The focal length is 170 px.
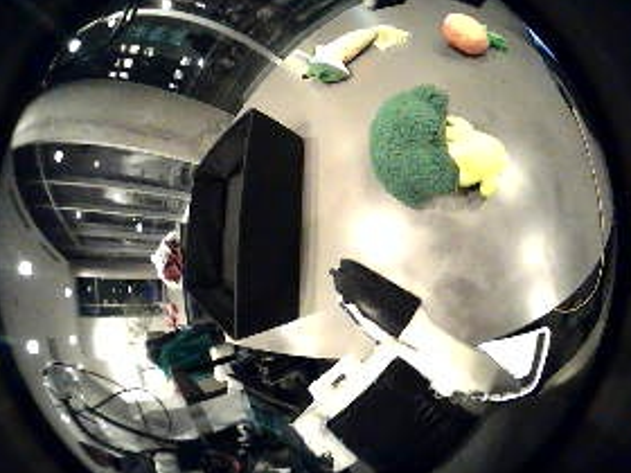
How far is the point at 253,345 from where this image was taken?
407 millimetres

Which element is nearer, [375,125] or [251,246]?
[375,125]

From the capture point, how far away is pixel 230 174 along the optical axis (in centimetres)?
52.1

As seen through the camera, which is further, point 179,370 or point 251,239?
point 179,370

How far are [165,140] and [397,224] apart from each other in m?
1.768

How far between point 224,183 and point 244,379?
655mm

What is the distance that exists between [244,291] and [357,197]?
0.737ft

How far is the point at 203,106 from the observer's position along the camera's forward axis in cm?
117.3

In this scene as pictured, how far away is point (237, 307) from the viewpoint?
214 mm

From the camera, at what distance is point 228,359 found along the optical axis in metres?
1.102

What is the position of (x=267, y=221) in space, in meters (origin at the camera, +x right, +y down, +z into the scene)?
(-0.077, -0.024, 0.263)

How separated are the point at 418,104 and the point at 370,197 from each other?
0.145 meters

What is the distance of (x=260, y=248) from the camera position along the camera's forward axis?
25.1 cm

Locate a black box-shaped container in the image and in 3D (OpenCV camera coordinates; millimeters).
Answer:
(246, 219), at (-99, -25, 232)

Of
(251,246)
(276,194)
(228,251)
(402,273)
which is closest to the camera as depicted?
(402,273)

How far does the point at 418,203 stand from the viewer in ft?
0.603

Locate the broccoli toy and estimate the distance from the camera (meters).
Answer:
(411, 140), 0.134 meters

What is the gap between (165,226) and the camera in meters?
3.752

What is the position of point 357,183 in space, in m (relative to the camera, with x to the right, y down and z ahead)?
(0.068, -0.086, 0.266)
